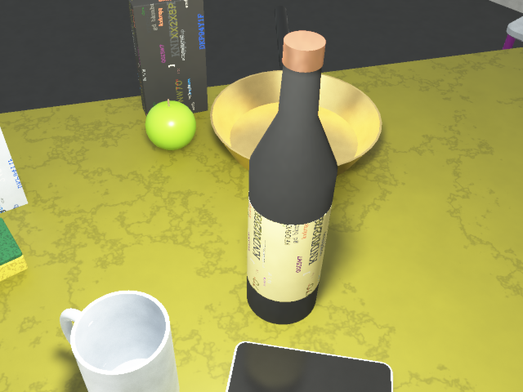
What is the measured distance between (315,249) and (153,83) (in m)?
0.403

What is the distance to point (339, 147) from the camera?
782 millimetres

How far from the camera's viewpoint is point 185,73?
31.02 inches

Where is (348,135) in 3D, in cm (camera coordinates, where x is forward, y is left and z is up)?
(80.4, -12.8, 8.9)

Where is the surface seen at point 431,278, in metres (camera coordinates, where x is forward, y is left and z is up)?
(0.620, -0.192, -0.093)

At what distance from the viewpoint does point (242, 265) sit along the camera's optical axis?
625 mm

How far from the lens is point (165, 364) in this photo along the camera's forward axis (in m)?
0.440

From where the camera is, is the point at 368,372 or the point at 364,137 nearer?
the point at 368,372

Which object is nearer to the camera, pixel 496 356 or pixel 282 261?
pixel 282 261

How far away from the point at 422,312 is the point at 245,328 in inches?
7.51

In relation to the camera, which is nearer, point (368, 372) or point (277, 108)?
point (368, 372)

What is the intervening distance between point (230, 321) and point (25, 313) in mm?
213

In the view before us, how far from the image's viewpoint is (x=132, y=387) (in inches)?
16.68

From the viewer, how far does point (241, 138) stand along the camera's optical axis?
790 millimetres

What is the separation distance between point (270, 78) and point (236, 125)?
99 millimetres

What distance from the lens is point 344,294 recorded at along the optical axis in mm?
599

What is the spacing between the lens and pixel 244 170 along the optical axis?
74.6 cm
